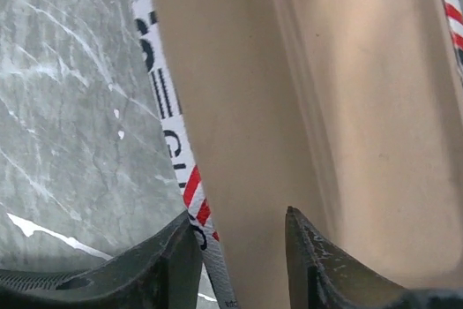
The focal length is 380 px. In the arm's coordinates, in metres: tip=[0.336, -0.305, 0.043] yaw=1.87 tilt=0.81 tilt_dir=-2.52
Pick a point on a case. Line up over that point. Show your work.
Case: pixel (329, 86)
Spot straight below the gripper: (244, 213)
Error right in the picture: about 0.029 m
Error up in the picture: about 0.050 m
Picture right, in the arm's axes = (cos(yaw), sin(yaw)) = (cos(1.87), sin(1.87)) = (-0.295, 0.956)
Picture up, in the arm's axes = (-sin(yaw), cos(yaw)) = (-0.956, -0.295)
Move = error right * picture right + error up * picture up = 0.029 * (-0.295, 0.956) + 0.050 * (-0.956, -0.295) = (-0.056, 0.013) m
Target = tip + move = (0.336, -0.305) + (-0.056, 0.013) = (0.280, -0.292) m
Distance to move = sqrt((-0.056)^2 + 0.013^2) = 0.057 m
Lined up before moving (within 0.02 m)? 0.057 >= 0.02, so no
